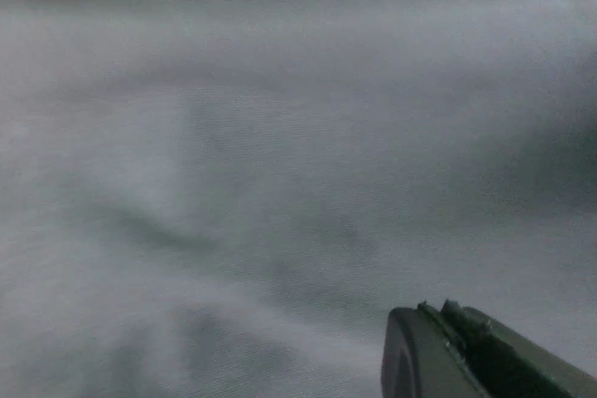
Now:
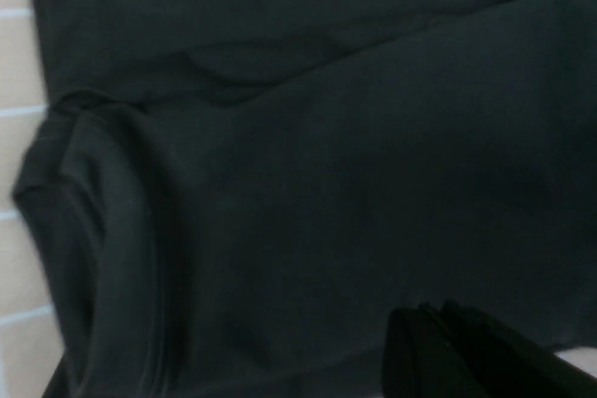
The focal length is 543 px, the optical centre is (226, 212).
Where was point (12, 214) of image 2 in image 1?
out of view
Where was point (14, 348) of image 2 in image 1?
out of view
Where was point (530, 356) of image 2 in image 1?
on the gripper
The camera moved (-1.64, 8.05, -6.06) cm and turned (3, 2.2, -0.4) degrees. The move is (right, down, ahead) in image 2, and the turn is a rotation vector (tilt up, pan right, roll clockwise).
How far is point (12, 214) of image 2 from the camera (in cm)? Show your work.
In image 1: out of view, so can't triangulate
Depth ≈ 21.2 cm
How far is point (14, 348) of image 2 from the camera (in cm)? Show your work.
In image 1: out of view, so can't triangulate
Depth ≈ 20.8 cm
